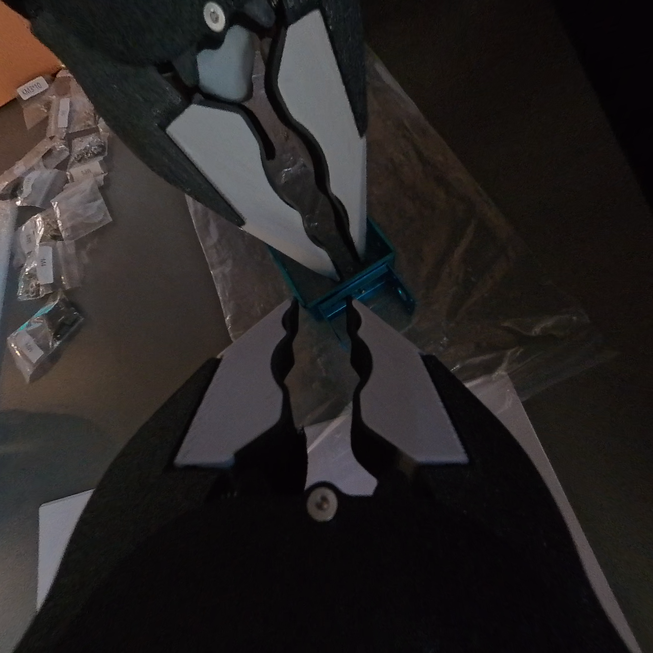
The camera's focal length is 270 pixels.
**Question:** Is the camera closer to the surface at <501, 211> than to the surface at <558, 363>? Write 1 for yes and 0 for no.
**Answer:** 0

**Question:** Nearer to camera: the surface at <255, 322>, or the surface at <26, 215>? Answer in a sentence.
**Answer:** It looks like the surface at <255, 322> is nearer.

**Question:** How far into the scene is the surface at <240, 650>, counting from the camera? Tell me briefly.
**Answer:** Depth: 3.7cm.

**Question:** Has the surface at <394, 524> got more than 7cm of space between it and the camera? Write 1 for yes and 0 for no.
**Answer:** 0

